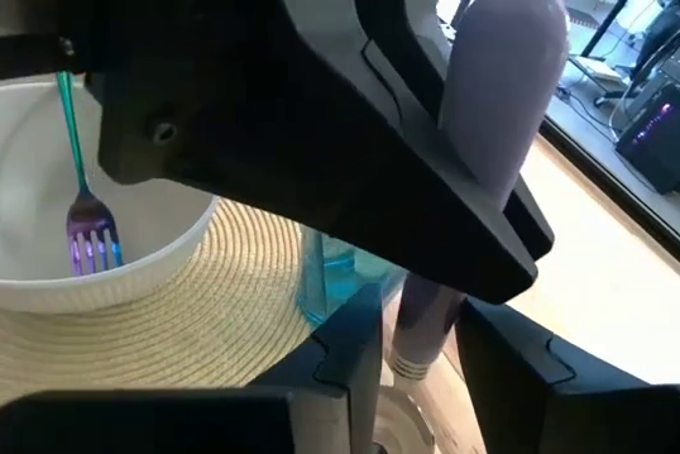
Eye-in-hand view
Input: gripper needs to avoid the teal fork at (84, 190) — move left or right?
Output: right
Input: Going by the picture alone, is the purple handle at (421, 323) up or down from the teal fork at (84, 190)? One word.
Output: down
Input: Suppose the teal fork at (84, 190) doesn't move. Would the purple handle at (421, 323) have to travel farther from the camera or closer to the camera to reach it?
Output: farther
